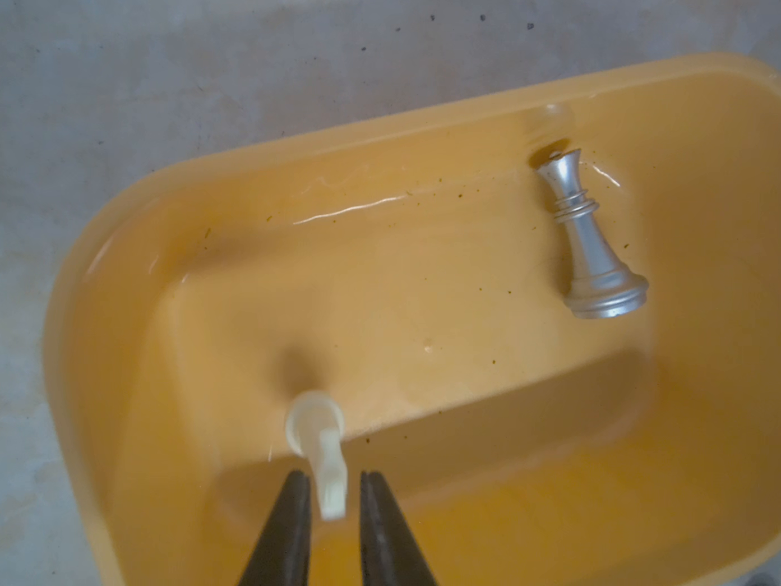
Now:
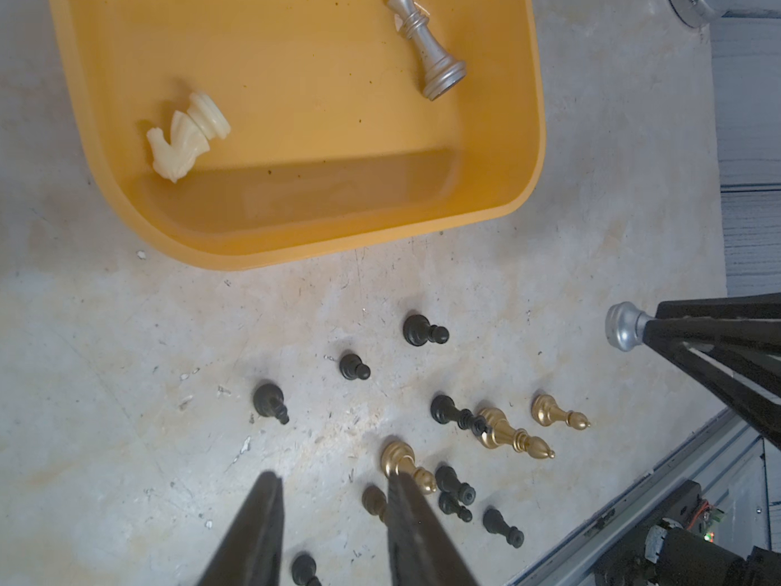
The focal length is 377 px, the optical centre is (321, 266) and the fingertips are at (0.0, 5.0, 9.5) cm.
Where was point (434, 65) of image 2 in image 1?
[594, 278]
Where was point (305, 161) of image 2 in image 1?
[414, 420]
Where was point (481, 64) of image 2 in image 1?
[698, 242]
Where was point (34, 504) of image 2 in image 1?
out of view
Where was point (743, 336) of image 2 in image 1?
out of view
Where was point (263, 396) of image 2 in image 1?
out of view
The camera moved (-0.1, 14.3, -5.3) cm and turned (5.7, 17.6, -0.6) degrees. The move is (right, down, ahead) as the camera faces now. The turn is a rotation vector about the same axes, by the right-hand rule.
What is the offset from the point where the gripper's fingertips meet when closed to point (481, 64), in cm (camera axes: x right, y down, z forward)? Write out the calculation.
In image 1: (698, 242)
Lens distortion: small
Without the rotation = (698, 242) rotated by (-5.7, -17.6, 0.6) degrees = (516, 283)
Parallax in y = 283 - 64 = 219 px
Pixels from centre = 283 - 266 = 17 px
Depth = (focal length · move down - pixels from centre · move ahead) / parallax = (377 · 14.3 - 17 · (-5.3)) / 219 = (5391.1 - (-90.1)) / 219 = 5481.2 / 219 = 25.0 cm
Right of the camera ≈ 10.6 cm
Down from the camera ≈ -12.6 cm
From the fingertips = (right, down, depth) - fingertips = (10.6, -12.6, 25.0) - (0.0, 5.0, 9.5) = (10.6, -17.6, 15.5) cm
Is that point where the fingertips would close? no
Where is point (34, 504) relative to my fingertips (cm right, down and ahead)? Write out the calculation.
In image 1: out of view, so can't triangulate
Depth ≈ 17.3 cm
Right of the camera ≈ -13.3 cm
Down from the camera ≈ 10.2 cm
From the fingertips = (right, down, depth) - fingertips = (-13.3, 10.2, 17.3) - (0.0, 5.0, 9.5) = (-13.3, 5.2, 7.8) cm
Is that point where the fingertips would close? no
